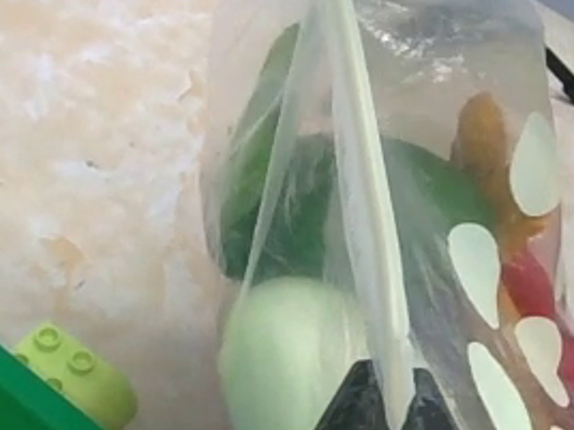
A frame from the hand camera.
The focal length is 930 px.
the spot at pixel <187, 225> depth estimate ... 44.9 cm.
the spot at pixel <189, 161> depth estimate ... 47.9 cm.
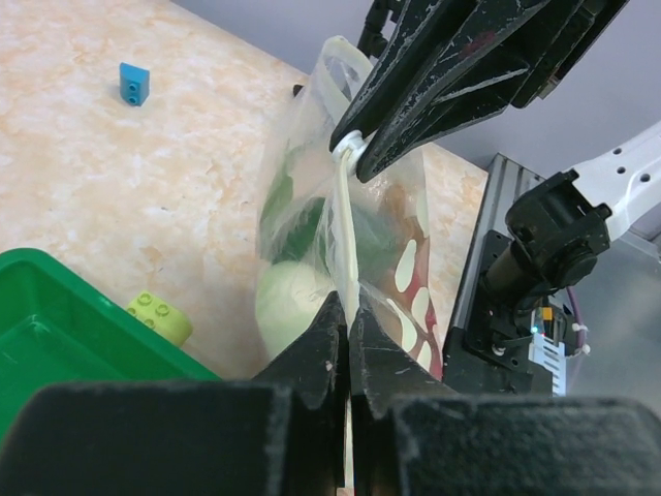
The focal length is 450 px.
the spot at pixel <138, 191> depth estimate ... 44.2 cm.
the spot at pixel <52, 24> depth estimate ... 57.7 cm.
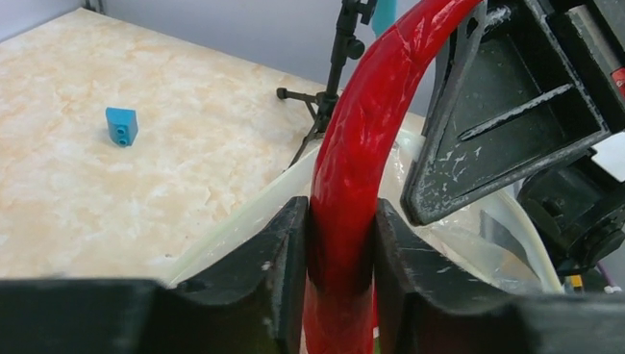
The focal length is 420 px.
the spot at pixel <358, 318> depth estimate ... 13.7 cm.
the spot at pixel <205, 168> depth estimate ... 49.1 cm.
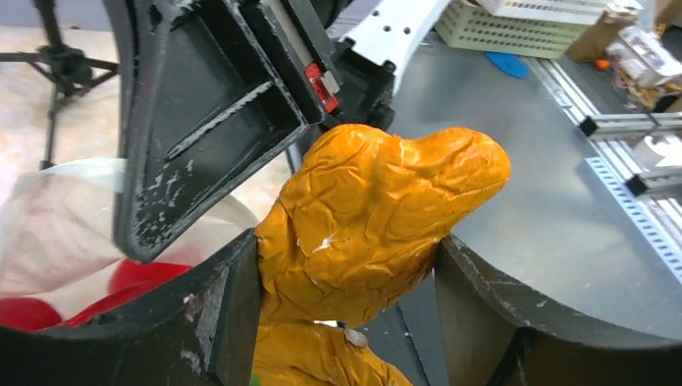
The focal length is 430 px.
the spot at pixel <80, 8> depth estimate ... 56.4 cm.
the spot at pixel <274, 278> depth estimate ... 13.2 cm.
